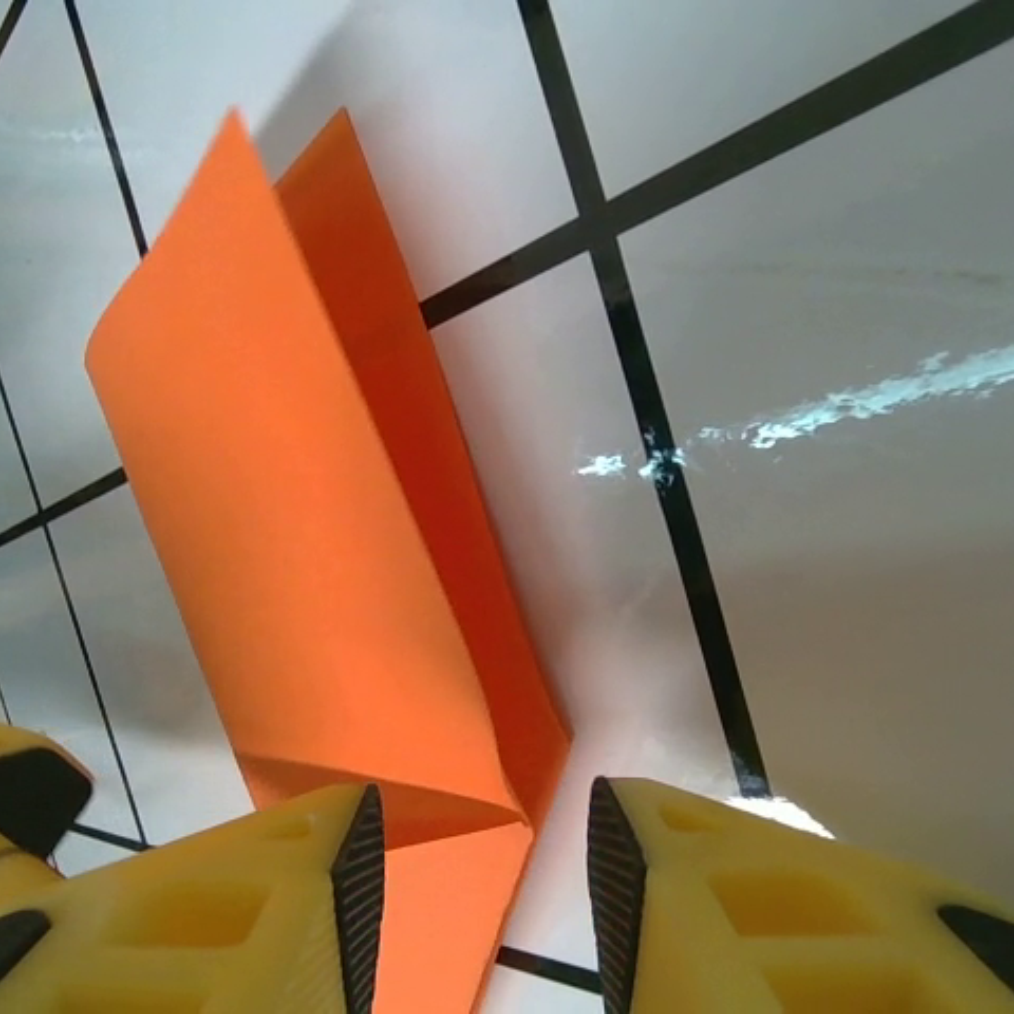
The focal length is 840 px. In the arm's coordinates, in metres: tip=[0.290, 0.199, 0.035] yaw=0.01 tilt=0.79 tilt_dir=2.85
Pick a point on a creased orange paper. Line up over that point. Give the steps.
Creased orange paper: at (269, 491)
Where the gripper would land: (615, 739)
Offset right in the image: about -0.057 m
Offset up in the image: about 0.028 m
Image right, in the arm's axes = (cos(yaw), sin(yaw)) = (cos(0.01), sin(0.01)) = (1.000, 0.010)
Image up, in the arm's axes = (-sin(yaw), cos(yaw)) = (-0.010, 1.000)
Move = offset right * image right + offset up * image up = -0.057 * (1.000, 0.010) + 0.028 * (-0.010, 1.000) = (-0.057, 0.027) m
Goal = tip + move = (0.290, 0.199) + (-0.057, 0.027) = (0.233, 0.226) m
Distance to move = sqrt((-0.057)^2 + 0.027^2) = 0.063 m
Already lined up (within 0.02 m)? 0.063 >= 0.02, so no
